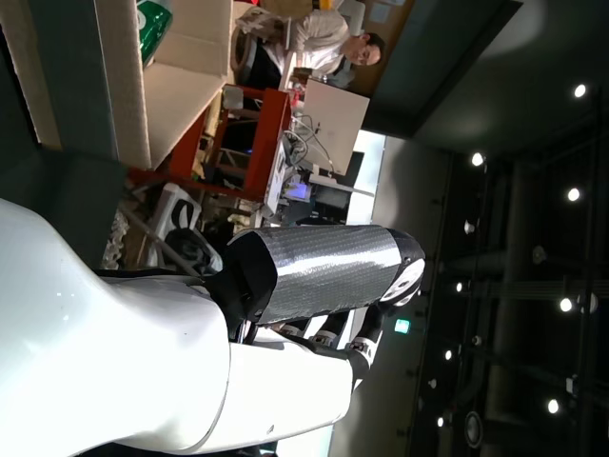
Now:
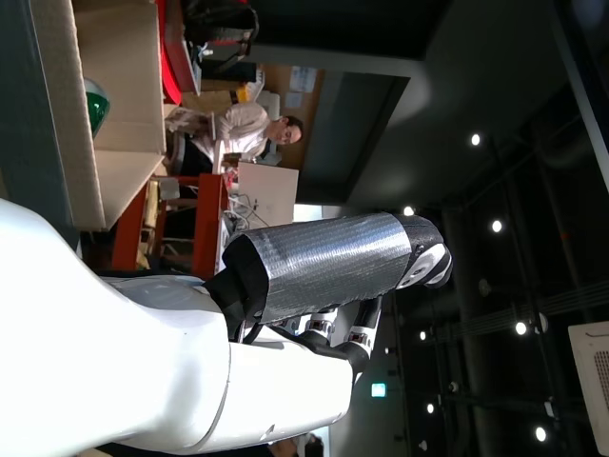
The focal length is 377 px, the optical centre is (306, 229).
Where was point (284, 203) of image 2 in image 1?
[346, 131]
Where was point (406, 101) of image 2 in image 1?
[510, 32]
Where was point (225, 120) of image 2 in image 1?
[302, 28]
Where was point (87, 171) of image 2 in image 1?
[134, 107]
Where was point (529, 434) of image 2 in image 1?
[541, 402]
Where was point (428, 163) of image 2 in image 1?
[515, 109]
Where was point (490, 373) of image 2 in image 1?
[518, 338]
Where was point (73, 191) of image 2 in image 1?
[120, 126]
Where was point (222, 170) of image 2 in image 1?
[289, 86]
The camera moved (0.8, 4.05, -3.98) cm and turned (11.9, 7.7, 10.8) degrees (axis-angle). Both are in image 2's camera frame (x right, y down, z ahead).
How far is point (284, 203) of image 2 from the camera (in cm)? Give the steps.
Same point in image 1: (346, 131)
Lens distortion: small
Corrected for the turn = (346, 131) rotated by (-11.9, -7.7, -10.8) degrees = (284, 210)
Shift in y = 210 - 203 = 7 px, too small to triangulate
Estimated depth: about 199.8 cm
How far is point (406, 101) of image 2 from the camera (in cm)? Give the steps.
Same point in image 1: (510, 32)
Lens distortion: small
Corrected for the turn = (510, 32) rotated by (-11.9, -7.7, -10.8) degrees = (407, 105)
Shift in y = 105 - 101 = 4 px, too small to triangulate
Estimated depth: about 393.5 cm
